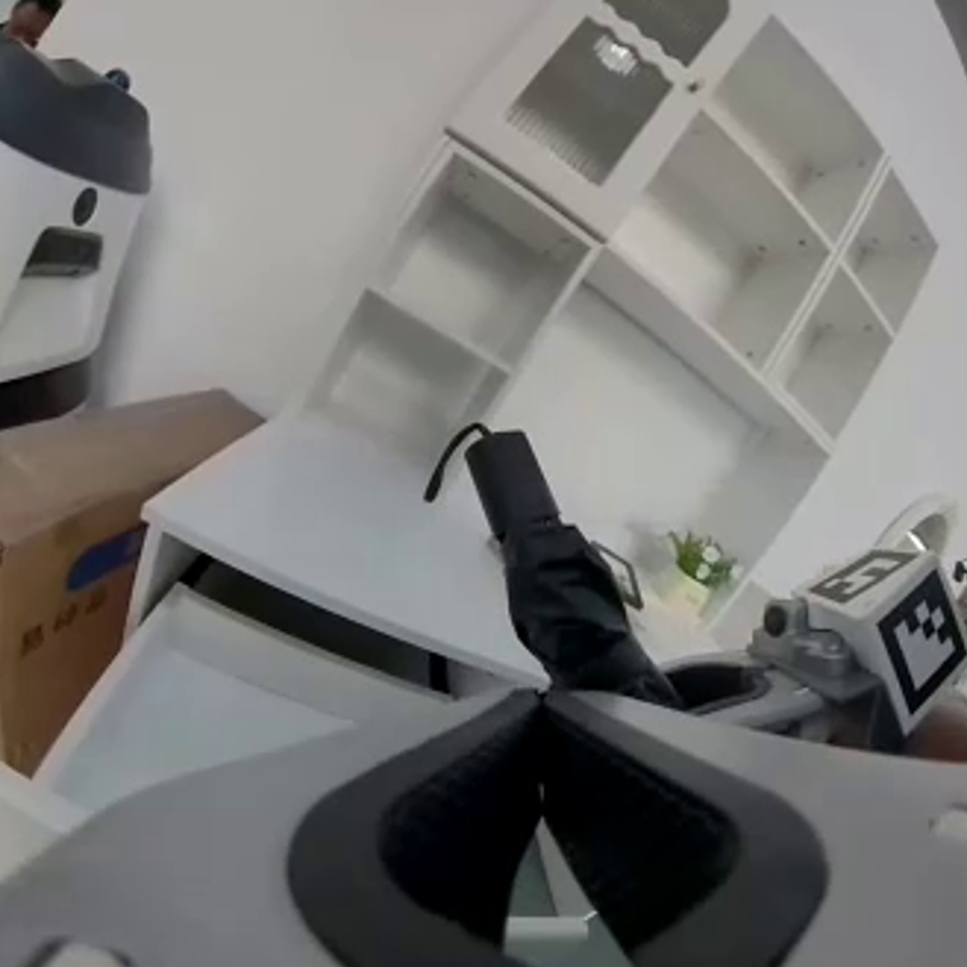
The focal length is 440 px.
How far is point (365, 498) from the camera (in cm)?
59.7
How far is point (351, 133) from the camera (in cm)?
70.7
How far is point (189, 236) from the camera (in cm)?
69.6
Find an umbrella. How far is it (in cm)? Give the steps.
Position in the image: (548, 559)
Opposite edges: (509, 602), (600, 554)
Size in pixels = √((600 - 509)² + (602 - 554)²) = 103 px
Real size ≈ 4.6 cm
Distance from the camera = focal length · real size / size in pixels = 440 · 4.6 / 103 = 19.7 cm
